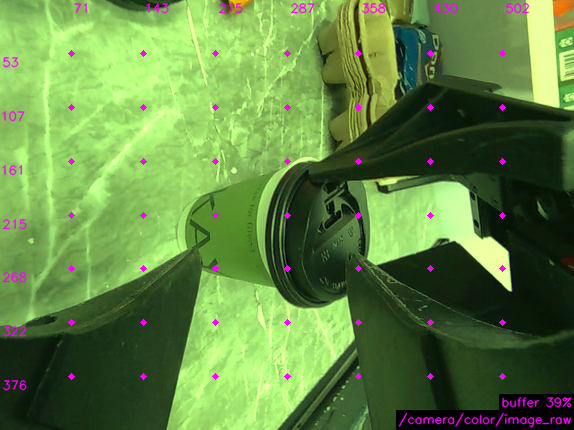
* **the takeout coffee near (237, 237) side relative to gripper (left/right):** Left.
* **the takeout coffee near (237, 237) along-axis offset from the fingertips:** 4.6 centimetres.
